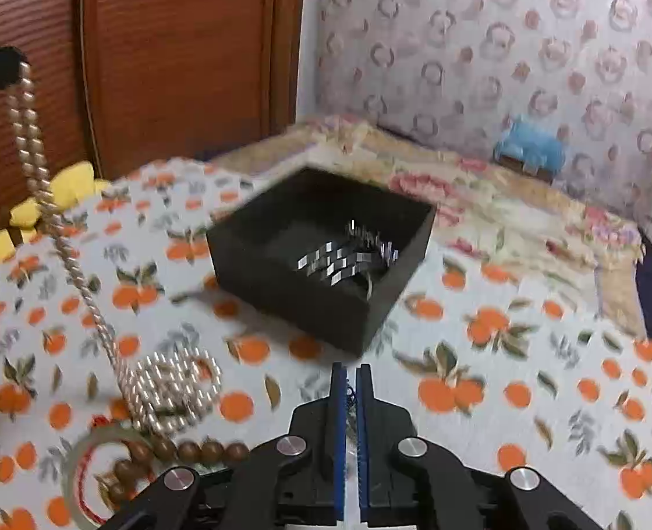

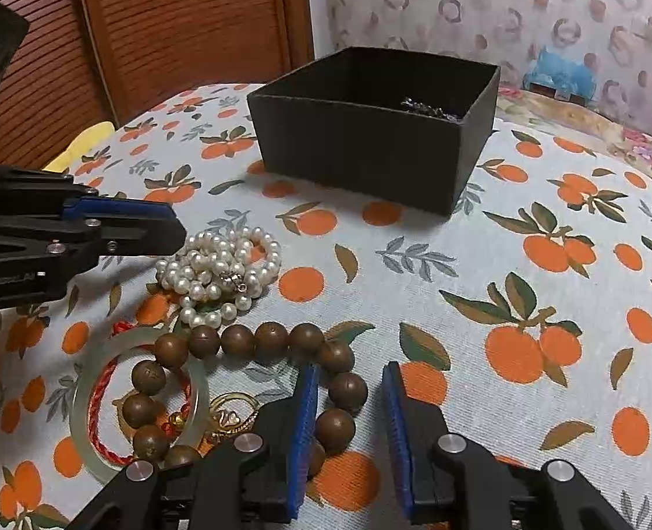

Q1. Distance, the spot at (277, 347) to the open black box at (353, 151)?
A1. About 11.1 cm, straight-line.

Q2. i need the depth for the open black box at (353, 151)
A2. Close to 18.6 cm.

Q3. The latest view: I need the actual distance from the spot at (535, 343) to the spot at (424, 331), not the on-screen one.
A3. That's roughly 4.8 cm.

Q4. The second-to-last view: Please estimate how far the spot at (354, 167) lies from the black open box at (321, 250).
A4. Estimated: 92.0 cm.

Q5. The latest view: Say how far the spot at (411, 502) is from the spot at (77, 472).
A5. I get 14.1 cm.

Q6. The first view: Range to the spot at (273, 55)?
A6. Estimated at 119.2 cm.

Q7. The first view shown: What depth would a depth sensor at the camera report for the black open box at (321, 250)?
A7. That's 31.1 cm.

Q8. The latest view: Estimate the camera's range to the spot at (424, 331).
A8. 14.0 cm or so.

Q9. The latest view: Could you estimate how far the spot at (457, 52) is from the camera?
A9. 166.1 cm, roughly.

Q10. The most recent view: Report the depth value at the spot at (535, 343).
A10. I'd say 12.7 cm.

